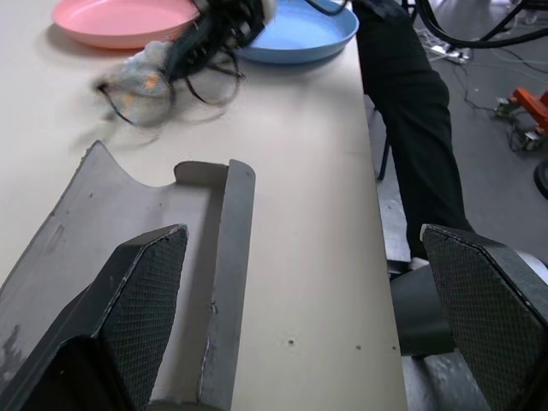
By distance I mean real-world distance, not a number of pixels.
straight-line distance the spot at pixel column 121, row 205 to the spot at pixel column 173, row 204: 1.4in.
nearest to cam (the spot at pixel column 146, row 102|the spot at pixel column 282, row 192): The spot at pixel column 282, row 192.
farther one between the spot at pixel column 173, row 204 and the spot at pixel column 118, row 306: The spot at pixel column 173, row 204.
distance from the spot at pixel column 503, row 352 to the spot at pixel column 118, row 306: 3.0in.
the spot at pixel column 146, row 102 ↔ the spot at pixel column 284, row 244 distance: 8.6in.
